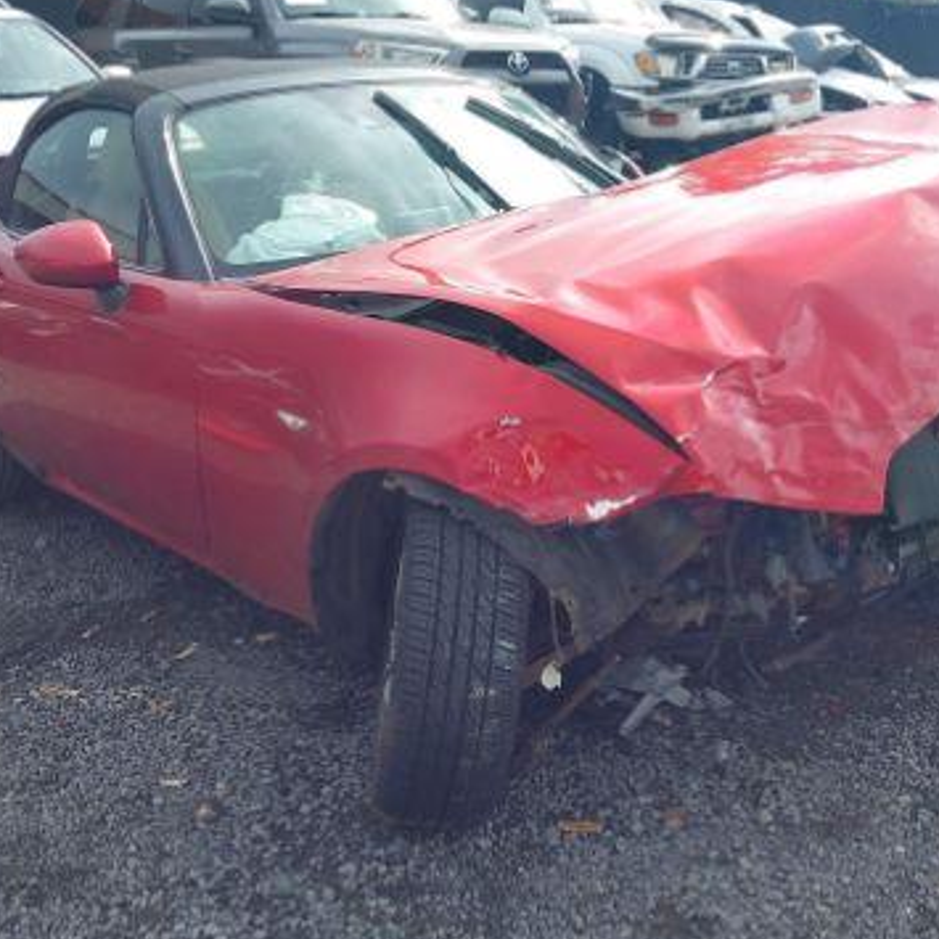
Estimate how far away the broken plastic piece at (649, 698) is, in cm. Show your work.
Edge pixels: (617, 728), (694, 693)
Actual span ≈ 21.3 cm
Apparent span = sqrt((694 - 617)^2 + (728 - 693)^2) = 85 px
Focal length ≈ 1300 px
Depth = focal length * actual span / apparent span = 1300 * 21.3 / 85 = 325.8 cm
